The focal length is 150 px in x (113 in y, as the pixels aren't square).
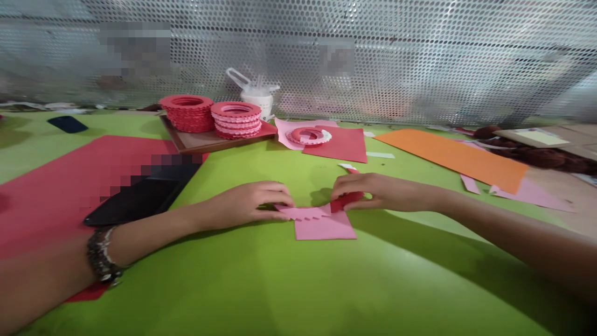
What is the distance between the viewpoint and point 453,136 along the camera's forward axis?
51.2 cm

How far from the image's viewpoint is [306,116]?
1.862 feet

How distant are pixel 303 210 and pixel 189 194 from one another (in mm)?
180

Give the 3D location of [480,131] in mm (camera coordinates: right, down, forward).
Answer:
(656, -167, 519)

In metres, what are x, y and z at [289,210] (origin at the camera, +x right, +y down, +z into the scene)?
(-0.005, 0.080, 0.207)

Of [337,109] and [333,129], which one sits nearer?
[333,129]

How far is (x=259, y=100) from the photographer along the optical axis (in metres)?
0.435

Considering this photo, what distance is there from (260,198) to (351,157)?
0.846ft

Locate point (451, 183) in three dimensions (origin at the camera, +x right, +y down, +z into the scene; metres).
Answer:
(0.312, 0.043, 0.292)

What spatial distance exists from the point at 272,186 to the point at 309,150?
20.1cm

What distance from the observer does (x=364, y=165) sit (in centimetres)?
32.6

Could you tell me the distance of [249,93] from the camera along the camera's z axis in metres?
0.421

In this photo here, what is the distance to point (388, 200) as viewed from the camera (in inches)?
7.00

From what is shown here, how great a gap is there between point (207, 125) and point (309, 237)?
406 mm

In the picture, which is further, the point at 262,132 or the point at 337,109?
the point at 337,109

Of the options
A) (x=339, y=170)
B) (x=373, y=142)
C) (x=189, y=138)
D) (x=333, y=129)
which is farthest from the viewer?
(x=333, y=129)

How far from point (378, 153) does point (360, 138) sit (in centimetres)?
8.5

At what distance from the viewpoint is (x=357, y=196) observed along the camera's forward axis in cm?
23.6

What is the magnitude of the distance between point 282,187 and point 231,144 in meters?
0.226

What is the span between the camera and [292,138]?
39.0 centimetres

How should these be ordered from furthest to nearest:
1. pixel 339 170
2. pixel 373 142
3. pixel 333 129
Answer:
pixel 333 129
pixel 373 142
pixel 339 170

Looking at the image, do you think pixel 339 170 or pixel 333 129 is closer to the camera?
pixel 339 170

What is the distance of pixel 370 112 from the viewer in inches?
22.26
